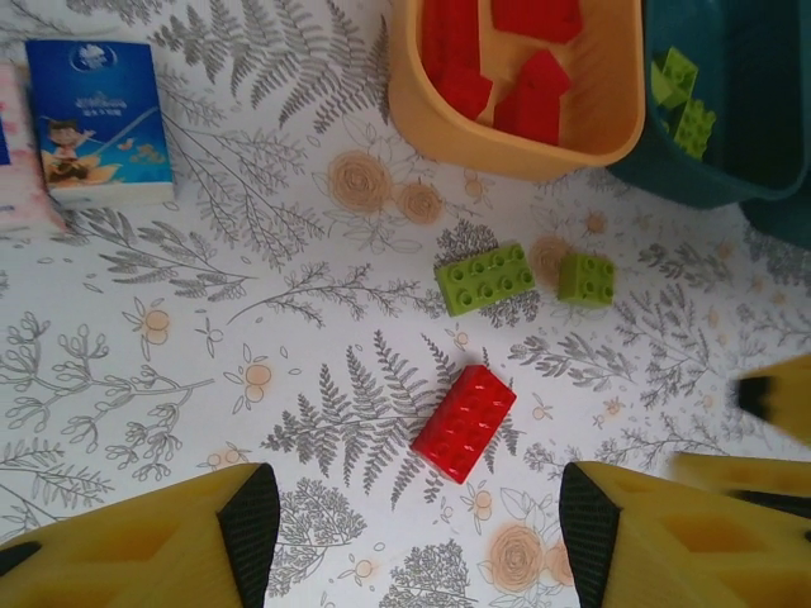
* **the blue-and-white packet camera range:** 0.229 meters.
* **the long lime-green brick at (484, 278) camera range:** 0.315 meters.
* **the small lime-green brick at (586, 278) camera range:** 0.334 meters.
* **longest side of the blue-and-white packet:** 0.075 meters.
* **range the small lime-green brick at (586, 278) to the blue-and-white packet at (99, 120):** 0.293 meters.
